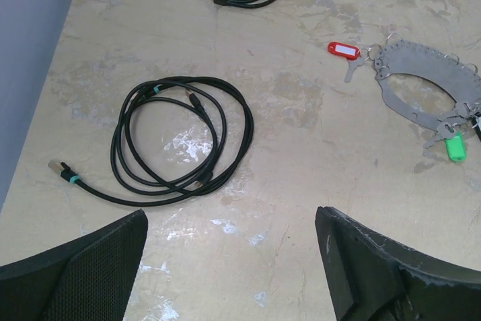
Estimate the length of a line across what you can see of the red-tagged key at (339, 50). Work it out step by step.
Actual size ≈ 4.9 cm
Opposite edges: (327, 47), (359, 55)
Apparent size = √((359 - 327)² + (55 - 47)²) = 33 px
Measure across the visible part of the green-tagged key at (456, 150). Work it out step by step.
Actual size ≈ 3.4 cm
Opposite edges: (453, 138), (459, 161)
Apparent size = √((459 - 453)² + (161 - 138)²) = 24 px
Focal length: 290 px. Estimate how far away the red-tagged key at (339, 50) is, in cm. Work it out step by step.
Distance from the camera = focal length × actual size / apparent size = 290 × 4.9 / 33 = 43.1 cm
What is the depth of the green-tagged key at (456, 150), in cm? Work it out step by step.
Distance from the camera = focal length × actual size / apparent size = 290 × 3.4 / 24 = 41.1 cm
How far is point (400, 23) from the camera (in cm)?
45.2
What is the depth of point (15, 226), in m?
0.359
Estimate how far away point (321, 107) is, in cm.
41.2
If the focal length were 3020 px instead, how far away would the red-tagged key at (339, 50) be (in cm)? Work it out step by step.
Distance from the camera = focal length × actual size / apparent size = 3020 × 4.9 / 33 = 448.4 cm
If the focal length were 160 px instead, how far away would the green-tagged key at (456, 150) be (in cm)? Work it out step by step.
Distance from the camera = focal length × actual size / apparent size = 160 × 3.4 / 24 = 22.7 cm
